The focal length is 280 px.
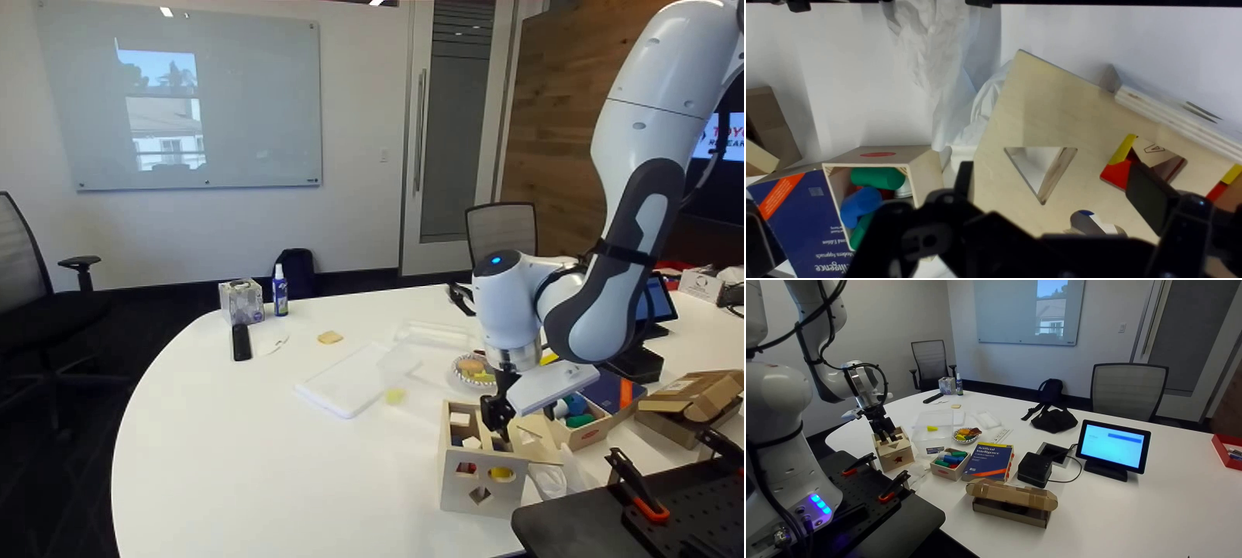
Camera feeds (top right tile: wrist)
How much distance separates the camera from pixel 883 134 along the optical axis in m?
0.39

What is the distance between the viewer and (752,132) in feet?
1.33

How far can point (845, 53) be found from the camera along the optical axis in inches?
14.54

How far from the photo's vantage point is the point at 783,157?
435 millimetres

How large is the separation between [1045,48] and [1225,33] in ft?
0.50

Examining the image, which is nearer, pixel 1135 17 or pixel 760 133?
pixel 1135 17

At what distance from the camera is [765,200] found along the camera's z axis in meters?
0.45

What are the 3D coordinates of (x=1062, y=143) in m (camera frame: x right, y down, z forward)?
(0.042, 0.002, 0.178)

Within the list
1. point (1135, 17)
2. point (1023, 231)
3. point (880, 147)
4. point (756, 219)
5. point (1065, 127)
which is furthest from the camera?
point (756, 219)

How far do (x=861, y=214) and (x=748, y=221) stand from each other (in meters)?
0.31

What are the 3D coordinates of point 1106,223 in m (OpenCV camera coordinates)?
(0.073, 0.055, 0.189)

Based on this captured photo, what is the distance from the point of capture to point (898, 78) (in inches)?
14.06

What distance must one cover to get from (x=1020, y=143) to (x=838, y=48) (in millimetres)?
312

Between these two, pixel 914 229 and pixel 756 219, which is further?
pixel 756 219

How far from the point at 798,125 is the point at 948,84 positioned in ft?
1.01

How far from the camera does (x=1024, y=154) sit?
1.097ft

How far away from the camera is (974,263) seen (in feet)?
0.33

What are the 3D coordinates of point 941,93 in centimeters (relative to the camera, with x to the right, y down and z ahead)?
(-5.5, -4.8, 28.7)

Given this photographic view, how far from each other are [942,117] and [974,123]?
0.04 m

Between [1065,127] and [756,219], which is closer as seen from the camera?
[1065,127]

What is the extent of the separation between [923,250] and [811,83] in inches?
15.43

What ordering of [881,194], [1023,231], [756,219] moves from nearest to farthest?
1. [1023,231]
2. [881,194]
3. [756,219]

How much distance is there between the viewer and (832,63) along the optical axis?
382 millimetres
